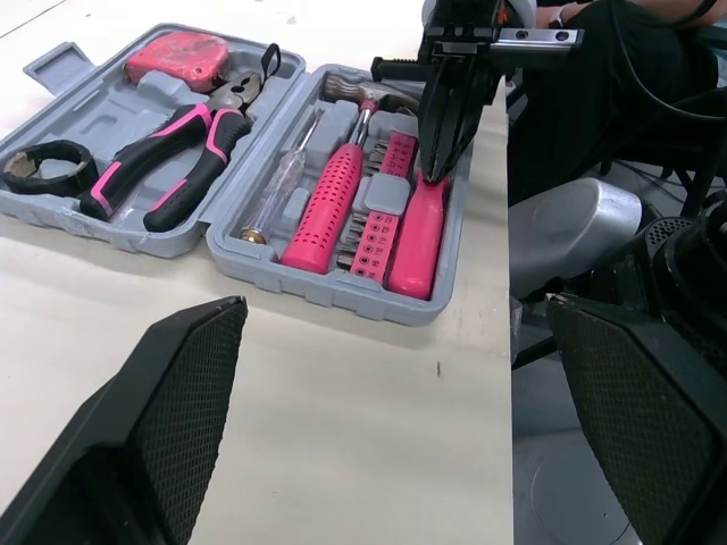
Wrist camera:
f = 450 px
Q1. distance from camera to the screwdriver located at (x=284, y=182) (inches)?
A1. 10

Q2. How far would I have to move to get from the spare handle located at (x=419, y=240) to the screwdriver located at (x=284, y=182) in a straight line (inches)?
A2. 3

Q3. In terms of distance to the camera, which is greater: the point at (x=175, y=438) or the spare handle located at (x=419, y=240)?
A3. spare handle located at (x=419, y=240)

